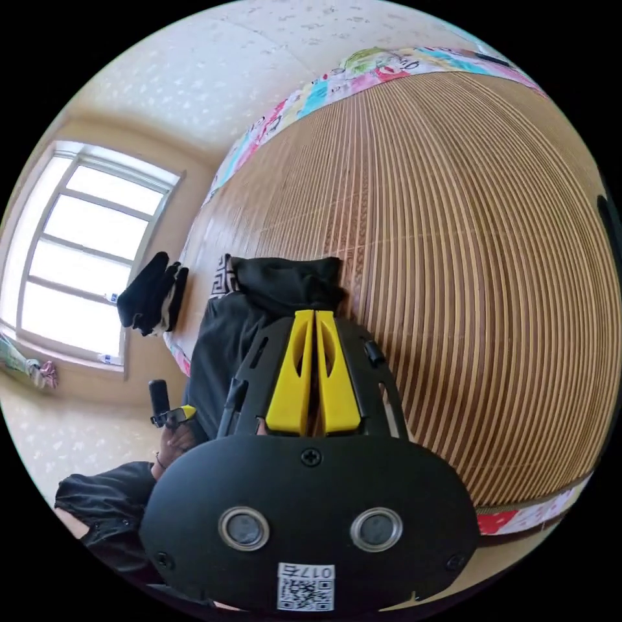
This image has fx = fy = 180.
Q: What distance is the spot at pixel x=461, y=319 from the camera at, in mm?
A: approximately 98 mm
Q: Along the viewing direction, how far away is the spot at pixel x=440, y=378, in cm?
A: approximately 9.9 cm
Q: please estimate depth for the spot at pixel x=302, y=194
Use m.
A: approximately 0.247 m
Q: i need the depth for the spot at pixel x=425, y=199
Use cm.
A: approximately 12.7 cm
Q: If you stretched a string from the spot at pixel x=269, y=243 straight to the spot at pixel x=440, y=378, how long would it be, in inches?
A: approximately 11.1 in
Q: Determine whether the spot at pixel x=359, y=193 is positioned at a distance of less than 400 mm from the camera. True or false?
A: true
